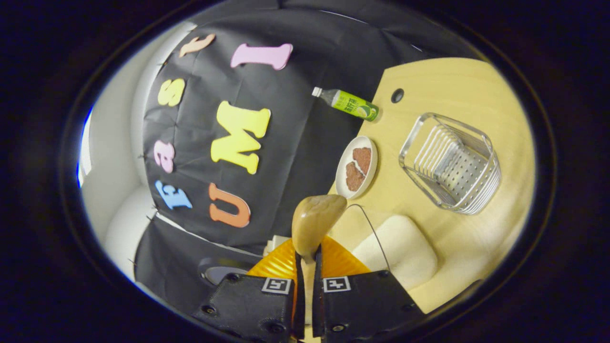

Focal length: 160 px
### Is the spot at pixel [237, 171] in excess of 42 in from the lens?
Nope

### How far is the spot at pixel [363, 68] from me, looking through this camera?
The spot at pixel [363, 68] sits 19 in from the camera.

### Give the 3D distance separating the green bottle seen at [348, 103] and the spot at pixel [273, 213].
The direct distance between the green bottle seen at [348, 103] and the spot at pixel [273, 213] works out to 29 in.

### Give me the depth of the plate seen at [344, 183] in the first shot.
The distance between the lens and the plate seen at [344, 183] in the first shot is 19 in.

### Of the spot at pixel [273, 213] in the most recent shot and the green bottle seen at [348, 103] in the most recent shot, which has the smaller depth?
Between the spot at pixel [273, 213] in the most recent shot and the green bottle seen at [348, 103] in the most recent shot, the one that comes first in depth is the green bottle seen at [348, 103] in the most recent shot.

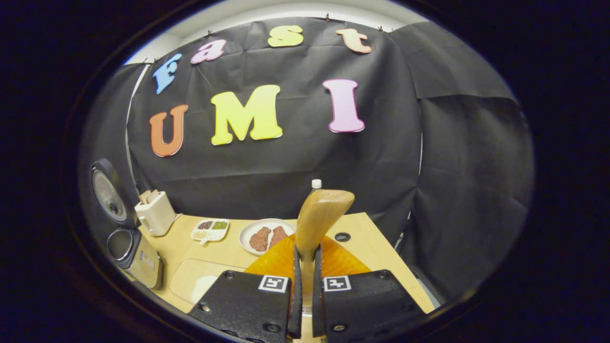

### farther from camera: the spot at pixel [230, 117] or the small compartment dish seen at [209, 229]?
Depth comparison of the spot at pixel [230, 117] and the small compartment dish seen at [209, 229]: the farther is the spot at pixel [230, 117].

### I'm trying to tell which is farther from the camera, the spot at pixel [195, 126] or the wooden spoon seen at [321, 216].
Ranking the spot at pixel [195, 126] and the wooden spoon seen at [321, 216] by depth, the farther comes out as the spot at pixel [195, 126].

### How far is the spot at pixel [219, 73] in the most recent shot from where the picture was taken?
Judging by eye, the spot at pixel [219, 73] in the most recent shot is 21 in from the camera.

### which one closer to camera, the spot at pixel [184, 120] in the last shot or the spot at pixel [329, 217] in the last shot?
Between the spot at pixel [184, 120] in the last shot and the spot at pixel [329, 217] in the last shot, the one closer to the camera is the spot at pixel [329, 217] in the last shot.

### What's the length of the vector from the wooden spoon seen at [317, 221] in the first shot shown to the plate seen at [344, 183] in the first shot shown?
The direct distance between the wooden spoon seen at [317, 221] in the first shot shown and the plate seen at [344, 183] in the first shot shown works out to 17 in.

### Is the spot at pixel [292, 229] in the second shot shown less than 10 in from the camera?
Nope

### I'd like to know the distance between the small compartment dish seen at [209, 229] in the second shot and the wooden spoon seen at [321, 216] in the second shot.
The vector from the small compartment dish seen at [209, 229] in the second shot to the wooden spoon seen at [321, 216] in the second shot has a length of 24 in.

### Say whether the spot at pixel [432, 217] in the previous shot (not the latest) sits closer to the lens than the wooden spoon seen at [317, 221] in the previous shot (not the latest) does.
Nope

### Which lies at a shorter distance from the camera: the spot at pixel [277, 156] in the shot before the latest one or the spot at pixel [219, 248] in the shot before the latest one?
Depth-wise, of the spot at pixel [277, 156] in the shot before the latest one and the spot at pixel [219, 248] in the shot before the latest one, the nearer is the spot at pixel [277, 156] in the shot before the latest one.

